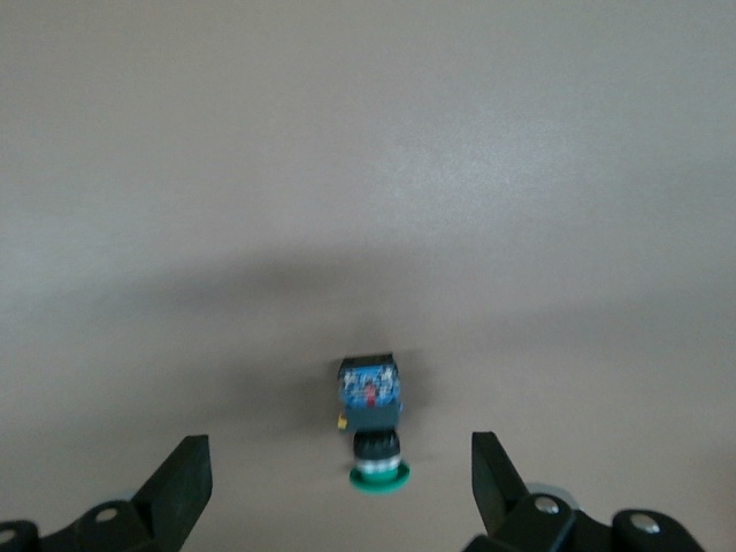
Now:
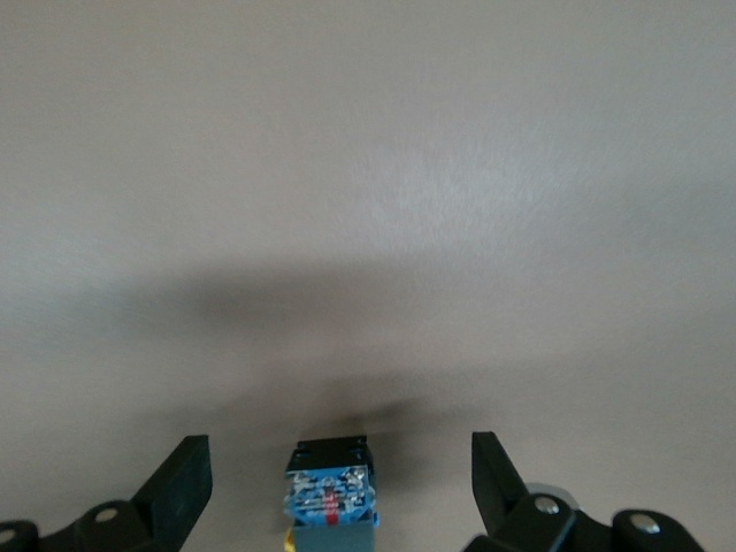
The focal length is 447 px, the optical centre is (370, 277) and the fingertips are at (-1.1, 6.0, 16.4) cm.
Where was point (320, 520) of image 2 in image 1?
[362, 404]
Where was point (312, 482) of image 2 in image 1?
[357, 378]
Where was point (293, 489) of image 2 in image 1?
[344, 383]
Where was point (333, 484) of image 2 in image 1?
[371, 380]
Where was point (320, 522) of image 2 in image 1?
[362, 406]
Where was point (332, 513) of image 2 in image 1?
[371, 399]
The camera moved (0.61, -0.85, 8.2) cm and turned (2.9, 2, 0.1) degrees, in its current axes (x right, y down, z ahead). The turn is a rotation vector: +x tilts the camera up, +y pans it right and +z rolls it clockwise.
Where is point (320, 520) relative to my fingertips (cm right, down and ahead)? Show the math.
Match in image 1: (362, 404)
Lens distortion: small
Without the rotation = (362, 404) rotated by (-2.9, -2, -0.1) degrees = (346, 429)
Disparity in y = 429 - 520 = -91 px
Pixels from centre = 429 - 277 = 152 px
Depth = (focal length × move down - pixels from centre × move ahead) / disparity = (447 × (-0.85) - 152 × 8.2) / (-91) = (-379.95 - 1246.4) / (-91) = -1626.35 / (-91) = 17.9 cm
Right of the camera = (x - centre x) × depth / focal length = (320 - 370) × 17.9 / 447 = -2.0 cm
Down from the camera = (y - centre y) × depth / focal length = (520 - 277) × 17.9 / 447 = 9.7 cm
From the fingertips = (right, down, depth) - fingertips = (-2.0, 9.7, 17.9) - (-1.1, 6.0, 16.4) = (-0.9, 3.7, 1.5) cm
Is that point where the fingertips would close? no
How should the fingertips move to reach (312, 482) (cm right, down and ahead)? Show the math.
Match in image 1: (357, 378)
Lens distortion: small
Without the rotation = (357, 378) rotated by (-2.9, -2, -0.1) degrees = (341, 402)
Disparity in y = 402 - 482 = -80 px
Pixels from centre = 402 - 277 = 125 px
Depth = (focal length × move down - pixels from centre × move ahead) / disparity = (447 × (-0.85) - 125 × 8.2) / (-80) = (-379.95 - 1025) / (-80) = -1404.95 / (-80) = 17.6 cm
Right of the camera = (x - centre x) × depth / focal length = (312 - 370) × 17.6 / 447 = -2.3 cm
Down from the camera = (y - centre y) × depth / focal length = (482 - 277) × 17.6 / 447 = 8.1 cm
From the fingertips = (right, down, depth) - fingertips = (-2.3, 8.1, 17.6) - (-1.1, 6.0, 16.4) = (-1.2, 2.1, 1.2) cm
Is that point where the fingertips would close? no
